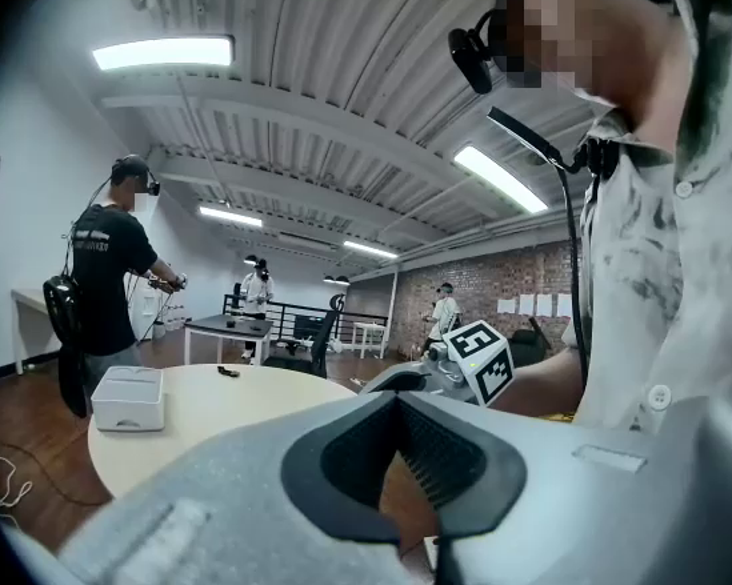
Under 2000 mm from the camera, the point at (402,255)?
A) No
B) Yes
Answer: A
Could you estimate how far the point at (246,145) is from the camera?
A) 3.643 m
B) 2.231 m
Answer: B
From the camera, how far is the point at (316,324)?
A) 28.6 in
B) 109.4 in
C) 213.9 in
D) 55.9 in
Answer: C
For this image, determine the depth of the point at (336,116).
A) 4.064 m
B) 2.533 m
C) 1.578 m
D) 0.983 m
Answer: C
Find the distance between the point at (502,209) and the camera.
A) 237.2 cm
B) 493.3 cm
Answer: A
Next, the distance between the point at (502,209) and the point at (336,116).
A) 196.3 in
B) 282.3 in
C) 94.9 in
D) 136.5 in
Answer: C
